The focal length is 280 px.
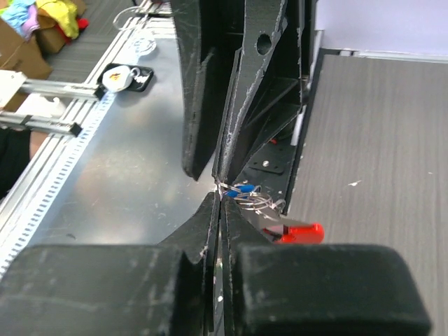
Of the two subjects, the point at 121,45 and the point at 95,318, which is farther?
the point at 121,45

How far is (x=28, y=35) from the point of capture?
208.7 centimetres

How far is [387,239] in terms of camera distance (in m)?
0.43

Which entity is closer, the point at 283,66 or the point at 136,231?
the point at 283,66

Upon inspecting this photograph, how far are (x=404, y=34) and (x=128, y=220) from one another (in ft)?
2.35

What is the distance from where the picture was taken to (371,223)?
442 millimetres

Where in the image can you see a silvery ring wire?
[223, 186]

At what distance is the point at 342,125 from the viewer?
1.766ft

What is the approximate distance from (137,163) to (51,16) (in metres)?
2.46

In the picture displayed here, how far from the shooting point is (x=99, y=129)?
0.66m

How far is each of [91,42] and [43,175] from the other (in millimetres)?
2253

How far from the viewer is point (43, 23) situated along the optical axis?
88.40 inches

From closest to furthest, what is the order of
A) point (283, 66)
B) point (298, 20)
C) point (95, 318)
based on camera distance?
point (95, 318), point (298, 20), point (283, 66)

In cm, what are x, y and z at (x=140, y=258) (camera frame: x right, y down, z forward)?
(-1.1, 1.2, 3.5)

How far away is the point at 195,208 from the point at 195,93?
376mm

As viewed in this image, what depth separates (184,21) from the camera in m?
0.15

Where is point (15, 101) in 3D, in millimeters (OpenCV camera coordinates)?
(-599, -190, 775)

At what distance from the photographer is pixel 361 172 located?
486 mm
